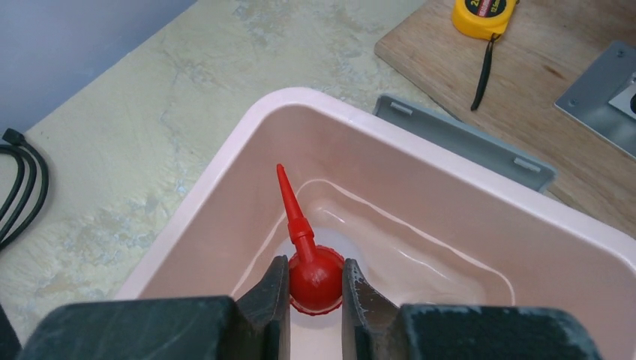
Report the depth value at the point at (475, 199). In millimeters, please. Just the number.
167
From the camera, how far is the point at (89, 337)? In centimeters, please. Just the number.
3.0
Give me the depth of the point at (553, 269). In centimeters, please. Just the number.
17.3
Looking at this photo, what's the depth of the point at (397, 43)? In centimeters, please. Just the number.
34.2
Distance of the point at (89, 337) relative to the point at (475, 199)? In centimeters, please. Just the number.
17.0
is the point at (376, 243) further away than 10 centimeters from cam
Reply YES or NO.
YES
